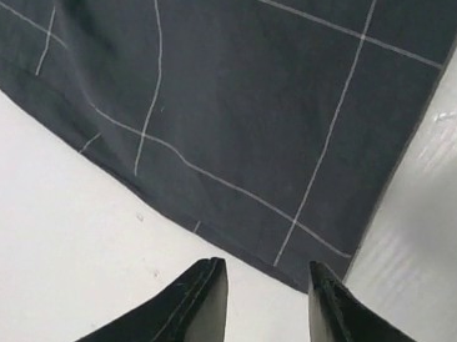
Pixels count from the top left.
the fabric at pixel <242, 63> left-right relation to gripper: left
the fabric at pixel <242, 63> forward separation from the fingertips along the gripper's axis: 0.12 meters
